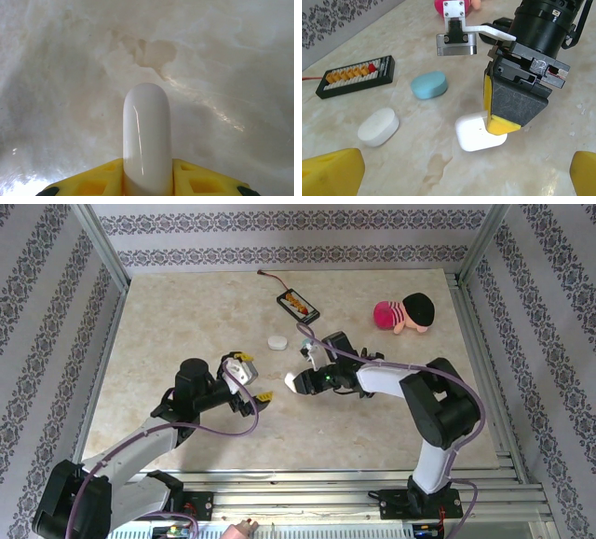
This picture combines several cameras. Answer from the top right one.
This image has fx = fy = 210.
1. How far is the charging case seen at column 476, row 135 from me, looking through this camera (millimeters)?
234 mm
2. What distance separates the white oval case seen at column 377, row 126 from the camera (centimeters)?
29.2 cm
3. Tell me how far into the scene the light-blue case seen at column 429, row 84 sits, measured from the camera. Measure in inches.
13.2 in
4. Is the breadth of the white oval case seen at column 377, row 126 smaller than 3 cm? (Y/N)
N
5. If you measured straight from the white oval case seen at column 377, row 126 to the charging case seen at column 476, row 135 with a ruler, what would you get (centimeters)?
14.8 cm
